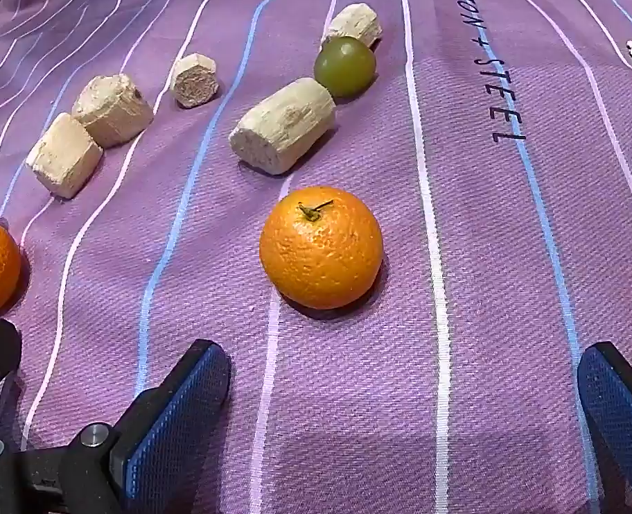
Find the depth of pixel (296,200). Measure in cm. Format: JSON

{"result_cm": 11}

what is distance of pixel (454,501) to the camera
Measure in cm. Format: JSON

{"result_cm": 9}

How far is pixel (116,256) to pixel (579,501), in cm? Format: JSON

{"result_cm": 17}

Which is at less depth: pixel (314,495) or pixel (116,256)? Format: JSON

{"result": "pixel (314,495)"}

Tell me which of pixel (579,501) and pixel (194,198) sits nearer to the lens. Format: JSON

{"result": "pixel (579,501)"}

Estimate how far pixel (454,501) lies from pixel (296,200) in the physical scene. Measure in cm. Format: JSON

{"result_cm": 9}

How far from the camera would you say pixel (529,475) is, in cm? Format: JSON

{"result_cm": 9}

